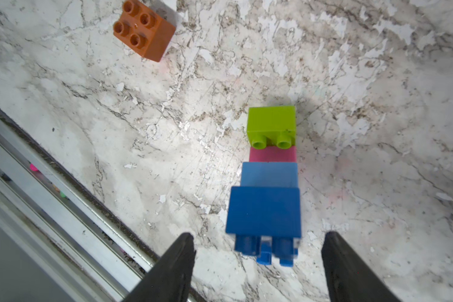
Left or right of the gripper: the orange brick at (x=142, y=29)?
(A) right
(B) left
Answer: B
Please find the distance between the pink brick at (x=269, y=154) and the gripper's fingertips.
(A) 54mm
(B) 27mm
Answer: A
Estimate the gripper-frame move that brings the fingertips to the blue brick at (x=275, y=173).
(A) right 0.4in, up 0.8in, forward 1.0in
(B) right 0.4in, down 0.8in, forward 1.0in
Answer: A
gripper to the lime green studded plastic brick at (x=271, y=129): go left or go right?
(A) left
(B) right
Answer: B
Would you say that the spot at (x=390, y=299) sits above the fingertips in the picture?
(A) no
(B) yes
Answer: A
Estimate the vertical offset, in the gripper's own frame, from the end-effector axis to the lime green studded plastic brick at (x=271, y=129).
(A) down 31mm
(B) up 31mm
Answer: B
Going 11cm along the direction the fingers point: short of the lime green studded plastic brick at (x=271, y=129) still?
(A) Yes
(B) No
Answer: B
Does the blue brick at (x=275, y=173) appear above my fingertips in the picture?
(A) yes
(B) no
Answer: A
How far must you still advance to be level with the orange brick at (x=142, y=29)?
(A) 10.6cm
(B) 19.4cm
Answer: A
